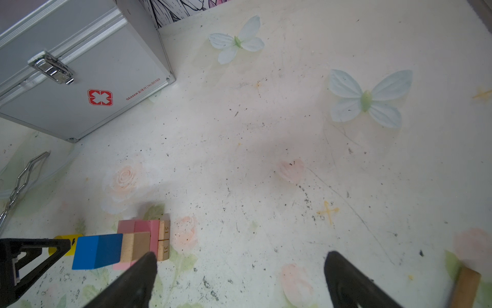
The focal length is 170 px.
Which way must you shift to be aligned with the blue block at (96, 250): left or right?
left
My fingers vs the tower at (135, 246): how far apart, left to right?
left by 12.4 cm
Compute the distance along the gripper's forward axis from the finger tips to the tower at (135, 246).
about 8.2 cm
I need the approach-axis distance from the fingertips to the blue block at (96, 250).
about 6.0 cm
